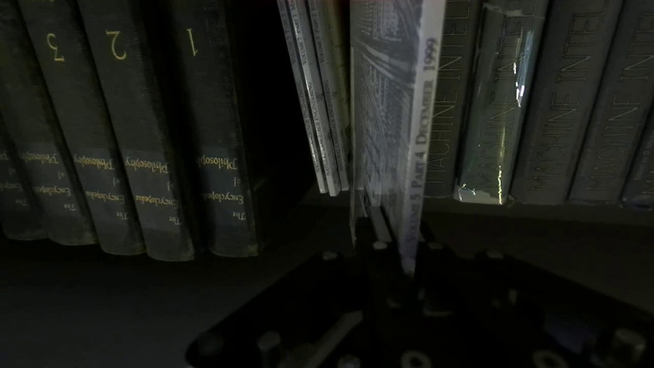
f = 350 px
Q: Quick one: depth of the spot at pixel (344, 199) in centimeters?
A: 49.2
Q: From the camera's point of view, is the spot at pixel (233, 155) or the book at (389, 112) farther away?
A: spot at pixel (233, 155)
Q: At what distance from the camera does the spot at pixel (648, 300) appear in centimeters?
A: 32.4
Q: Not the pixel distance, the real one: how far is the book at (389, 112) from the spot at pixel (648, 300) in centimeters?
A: 36.1
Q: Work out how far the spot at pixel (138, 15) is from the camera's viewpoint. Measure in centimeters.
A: 20.5
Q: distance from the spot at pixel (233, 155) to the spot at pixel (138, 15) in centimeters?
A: 9.9
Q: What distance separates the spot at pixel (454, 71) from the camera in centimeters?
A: 25.9
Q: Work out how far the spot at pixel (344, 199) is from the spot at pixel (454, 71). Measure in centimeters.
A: 26.4
